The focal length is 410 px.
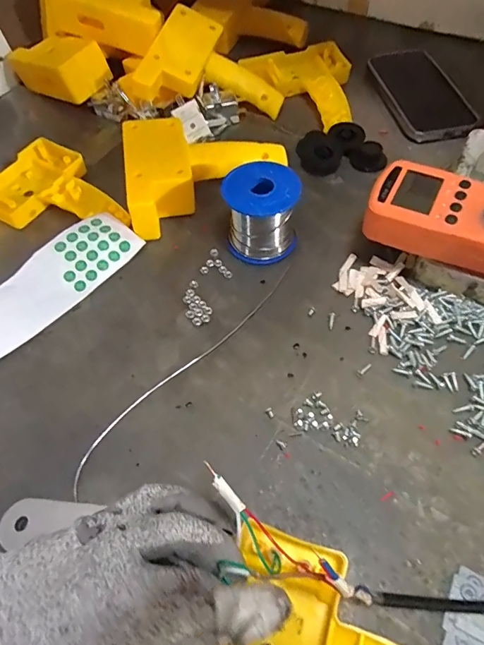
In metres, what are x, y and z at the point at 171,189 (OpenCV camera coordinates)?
(-0.063, -0.119, 0.367)

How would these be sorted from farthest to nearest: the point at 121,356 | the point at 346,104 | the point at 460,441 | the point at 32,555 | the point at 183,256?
the point at 346,104
the point at 183,256
the point at 121,356
the point at 460,441
the point at 32,555

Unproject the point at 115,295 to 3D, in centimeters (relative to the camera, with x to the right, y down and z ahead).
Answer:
(-10.8, -2.3, 34.9)

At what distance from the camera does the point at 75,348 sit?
321 mm

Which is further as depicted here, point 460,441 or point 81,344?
point 81,344

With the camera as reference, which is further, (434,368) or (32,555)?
(434,368)

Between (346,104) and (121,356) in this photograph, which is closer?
(121,356)

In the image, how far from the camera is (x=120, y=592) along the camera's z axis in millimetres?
176

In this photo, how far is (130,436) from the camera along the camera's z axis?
28.8 centimetres

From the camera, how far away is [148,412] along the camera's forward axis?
296mm

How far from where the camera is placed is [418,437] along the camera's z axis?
0.281 meters

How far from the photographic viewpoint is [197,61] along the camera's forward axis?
44.9 cm

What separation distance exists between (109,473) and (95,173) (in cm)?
32.6

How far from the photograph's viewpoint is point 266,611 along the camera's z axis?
0.160m

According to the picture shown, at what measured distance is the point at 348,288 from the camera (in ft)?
1.118

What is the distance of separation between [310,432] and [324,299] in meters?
0.113

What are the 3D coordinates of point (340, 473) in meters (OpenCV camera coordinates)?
(0.065, 0.100, 0.270)

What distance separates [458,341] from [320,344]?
0.105m

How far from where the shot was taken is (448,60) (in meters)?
0.533

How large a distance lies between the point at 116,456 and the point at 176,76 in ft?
1.270

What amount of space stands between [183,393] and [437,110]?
504mm

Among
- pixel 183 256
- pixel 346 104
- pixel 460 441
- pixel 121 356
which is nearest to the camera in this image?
pixel 460 441

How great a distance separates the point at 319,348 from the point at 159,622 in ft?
0.684
